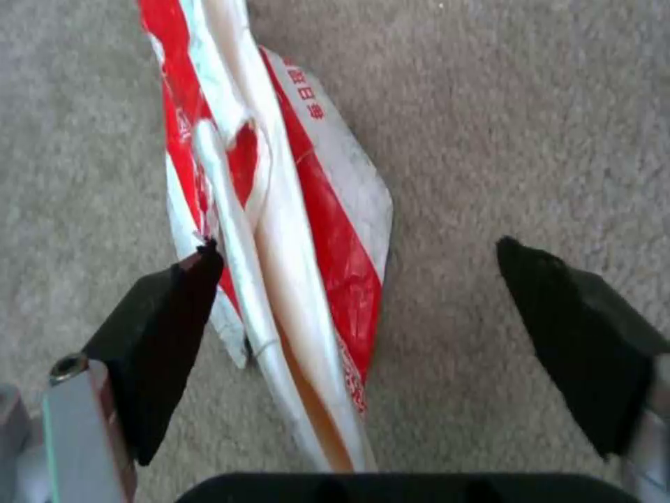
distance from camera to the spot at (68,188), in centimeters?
around 16.0 cm
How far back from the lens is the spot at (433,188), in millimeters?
around 129 mm
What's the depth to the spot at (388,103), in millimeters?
around 136 mm
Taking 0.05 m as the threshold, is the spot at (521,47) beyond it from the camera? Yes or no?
yes
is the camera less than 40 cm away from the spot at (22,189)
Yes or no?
yes
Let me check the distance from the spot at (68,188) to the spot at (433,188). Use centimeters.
around 16.7 cm
